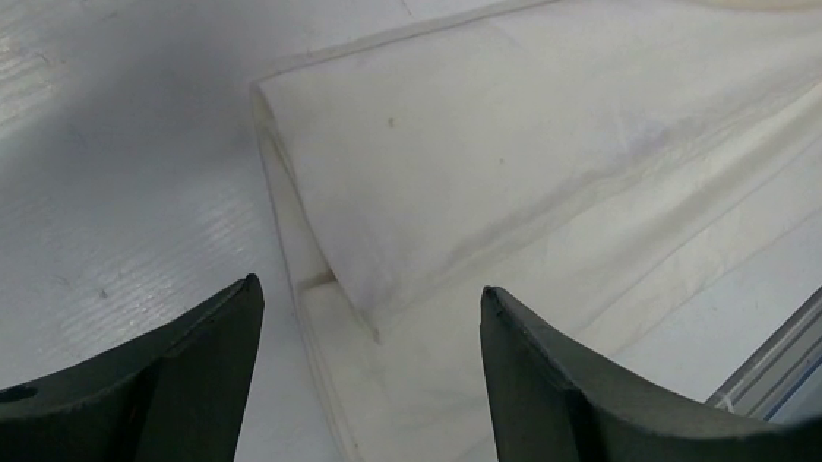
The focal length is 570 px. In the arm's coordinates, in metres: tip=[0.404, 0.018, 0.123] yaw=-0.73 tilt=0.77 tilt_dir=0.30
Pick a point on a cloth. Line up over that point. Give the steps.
Cloth: pixel (588, 152)
Where the gripper would land: (266, 212)
Offset right in the image ≈ 0.173 m
Offset up in the image ≈ 0.020 m
Image right, in the arm's axes = (cos(yaw), sin(yaw)) = (cos(-0.73), sin(-0.73)) = (0.745, -0.667)
Image up, in the arm's axes = (-sin(yaw), cos(yaw)) = (0.667, 0.745)
Move = offset right · image right + offset up · image up = 0.173 · (0.745, -0.667) + 0.020 · (0.667, 0.745) = (0.142, -0.100) m
New position = tip + move = (0.404, 0.018) + (0.142, -0.100) = (0.546, -0.082) m
Length of the move = √(0.142² + (-0.100)²) = 0.174 m
Lined up already (within 0.02 m)? 0.174 ≥ 0.02, so no
